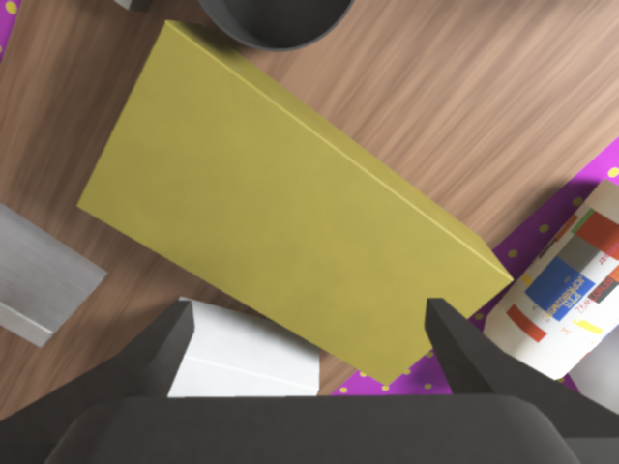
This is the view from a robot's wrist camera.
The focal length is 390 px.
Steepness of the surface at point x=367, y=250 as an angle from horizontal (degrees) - 0°
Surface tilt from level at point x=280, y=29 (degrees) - 0°
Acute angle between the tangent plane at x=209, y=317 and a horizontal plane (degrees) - 90°
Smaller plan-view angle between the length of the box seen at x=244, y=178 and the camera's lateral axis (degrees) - 36°
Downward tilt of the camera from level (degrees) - 63°
